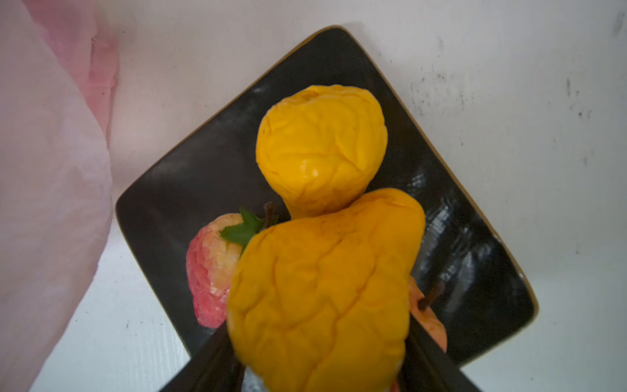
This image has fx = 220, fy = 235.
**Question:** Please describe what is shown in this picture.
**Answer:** Wrinkled artificial-looking fruits, including yellow ones and a pinkish-red one with a green leaf, are seen at a black square plate on a white surface, with pale pink material at the left and dark gripper fingers at the bottom.

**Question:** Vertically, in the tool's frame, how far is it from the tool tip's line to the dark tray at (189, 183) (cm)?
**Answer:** Up: 2.3 cm.

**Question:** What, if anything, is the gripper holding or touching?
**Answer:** The gripper appears to be holding a wrinkled, yellow, pear-shaped object.

